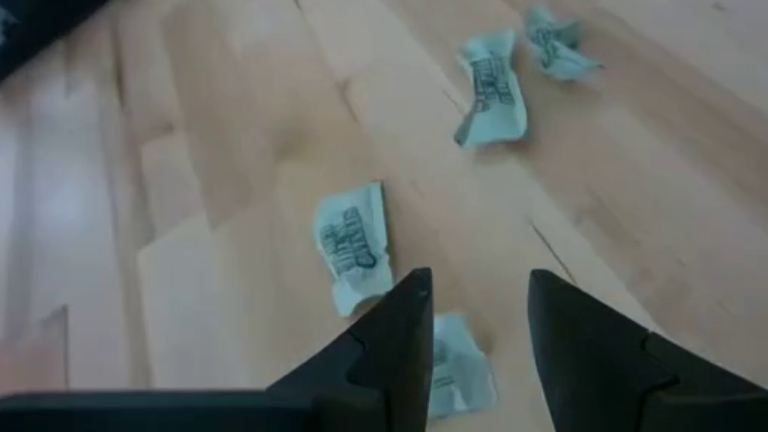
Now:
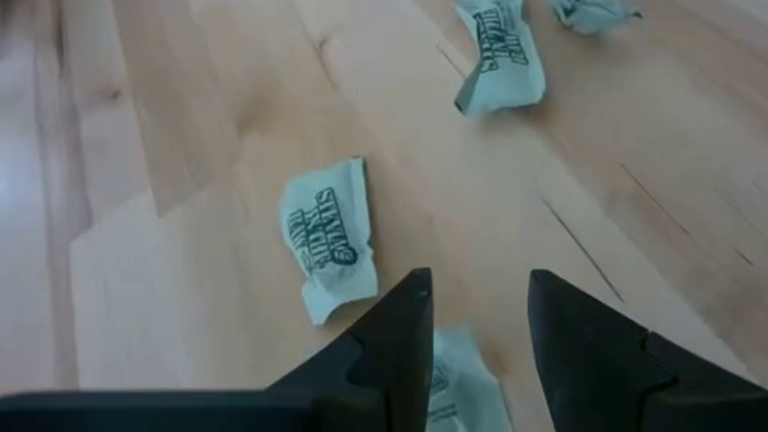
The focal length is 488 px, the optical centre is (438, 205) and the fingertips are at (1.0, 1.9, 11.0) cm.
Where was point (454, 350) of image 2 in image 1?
[451, 333]
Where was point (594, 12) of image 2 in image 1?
[566, 65]
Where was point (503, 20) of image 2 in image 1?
[495, 67]
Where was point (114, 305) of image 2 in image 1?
[177, 305]
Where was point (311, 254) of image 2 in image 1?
[339, 259]
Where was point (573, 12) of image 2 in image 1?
[549, 64]
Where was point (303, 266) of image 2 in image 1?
[333, 269]
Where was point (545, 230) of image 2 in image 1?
[527, 241]
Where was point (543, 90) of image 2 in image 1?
[525, 127]
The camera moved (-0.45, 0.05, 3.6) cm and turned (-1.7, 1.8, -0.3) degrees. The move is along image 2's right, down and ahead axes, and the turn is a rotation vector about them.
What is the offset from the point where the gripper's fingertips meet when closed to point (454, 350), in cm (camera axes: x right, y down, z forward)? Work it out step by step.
In image 1: (451, 333)
Lens distortion: small
Corrected for the turn = (451, 333) rotated by (1.7, -1.8, 0.3) degrees = (435, 318)
Shift in y = 318 - 350 = -32 px
Pixels from centre = 318 - 205 = 113 px
Depth = (focal length * move down - pixels from centre * move ahead) / shift = (488 * 0.05 - 113 * 3.6) / (-32) = (24.4 - 406.8) / (-32) = -382.4 / (-32) = 11.9 cm
Right of the camera = (x - centre x) * depth / focal length = (454 - 438) * 11.9 / 488 = 0.4 cm
Down from the camera = (y - centre y) * depth / focal length = (350 - 205) * 11.9 / 488 = 3.5 cm
From the fingertips = (right, down, depth) - fingertips = (0.4, 3.5, 11.9) - (1.0, 1.9, 11.0) = (-0.6, 1.6, 0.9) cm
If I closed now, would that point be between the fingertips? no
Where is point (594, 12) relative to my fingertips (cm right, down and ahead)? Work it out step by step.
In image 1: (566, 65)
Lens distortion: small
Corrected for the turn = (566, 65) rotated by (1.7, -1.8, 0.3) degrees = (552, 51)
Shift in x = 552 - 594 = -42 px
Pixels from centre = 552 - 438 = 114 px
Depth = (focal length * move right - pixels from centre * move ahead) / shift = (488 * (-0.45) - 114 * 3.6) / (-42) = (-219.6 - 410.4) / (-42) = -630 / (-42) = 15.0 cm
Right of the camera = (x - centre x) * depth / focal length = (594 - 438) * 15.0 / 488 = 4.8 cm
Down from the camera = (y - centre y) * depth / focal length = (12 - 205) * 15.0 / 488 = -5.9 cm
From the fingertips = (right, down, depth) - fingertips = (4.8, -5.9, 15.0) - (1.0, 1.9, 11.0) = (3.8, -7.8, 4.0) cm
If I closed now, would that point be between the fingertips? no
